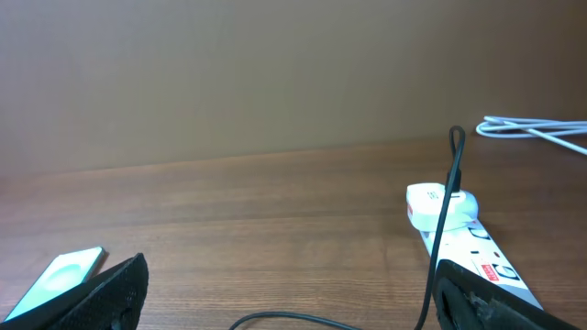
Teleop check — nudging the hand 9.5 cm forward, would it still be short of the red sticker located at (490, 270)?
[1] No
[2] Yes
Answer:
2
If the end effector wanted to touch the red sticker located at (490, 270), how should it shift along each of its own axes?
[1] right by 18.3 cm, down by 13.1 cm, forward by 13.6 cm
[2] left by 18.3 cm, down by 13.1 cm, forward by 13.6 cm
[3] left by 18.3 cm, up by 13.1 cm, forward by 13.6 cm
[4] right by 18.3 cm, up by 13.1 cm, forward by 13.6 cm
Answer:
1
